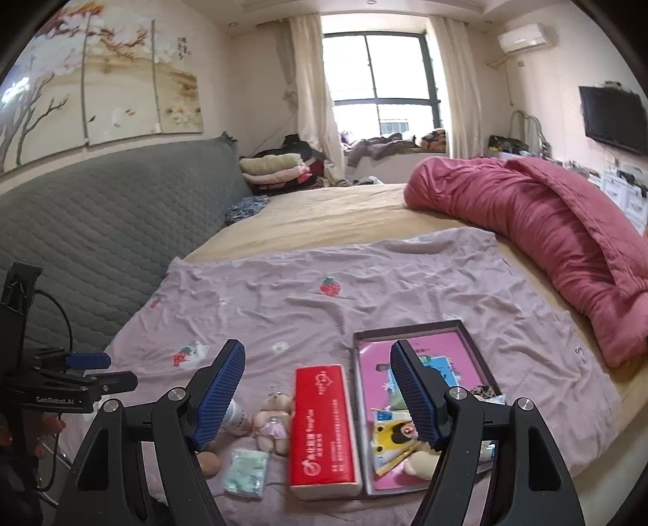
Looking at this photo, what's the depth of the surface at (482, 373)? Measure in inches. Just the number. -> 13.6
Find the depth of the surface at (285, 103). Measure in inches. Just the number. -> 94.9
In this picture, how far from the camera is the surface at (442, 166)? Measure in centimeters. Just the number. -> 102.3
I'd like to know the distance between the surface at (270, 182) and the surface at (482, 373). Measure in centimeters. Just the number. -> 196.6
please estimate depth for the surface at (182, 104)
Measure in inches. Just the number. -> 51.2
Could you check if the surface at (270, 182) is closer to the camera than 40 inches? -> no
